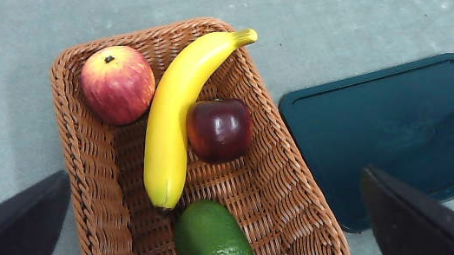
The hand is nearer to either the dark tray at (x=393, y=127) or the dark purple-brown fruit, and that one is the dark purple-brown fruit.
Lining my fingers up with the wicker basket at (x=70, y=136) takes a sideways move of 13.2 centimetres to the left.
The off-center distance of the avocado from the gripper centerline is 0.4 centimetres to the left.
The TCP must translate sideways to align with the red apple, by 9.4 centimetres to the left.
The approach depth from the fingertips to the avocado is about 13.7 centimetres.
